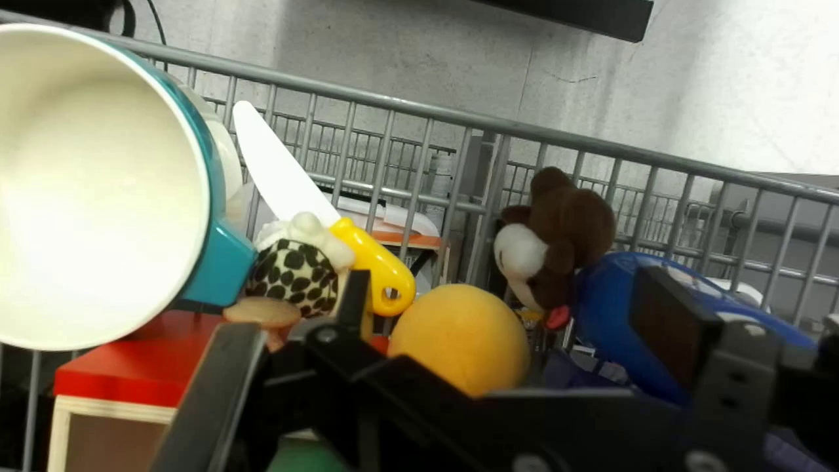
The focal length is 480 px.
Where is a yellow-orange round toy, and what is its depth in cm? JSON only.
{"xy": [462, 338], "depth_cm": 21.2}
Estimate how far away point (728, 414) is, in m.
0.081
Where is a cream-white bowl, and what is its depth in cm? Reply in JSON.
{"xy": [91, 196], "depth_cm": 22.3}
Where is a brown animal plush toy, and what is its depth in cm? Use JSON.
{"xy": [566, 226], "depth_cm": 21.5}
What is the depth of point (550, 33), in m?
0.946
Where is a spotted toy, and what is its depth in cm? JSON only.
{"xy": [292, 273], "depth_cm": 22.4}
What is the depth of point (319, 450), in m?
0.175
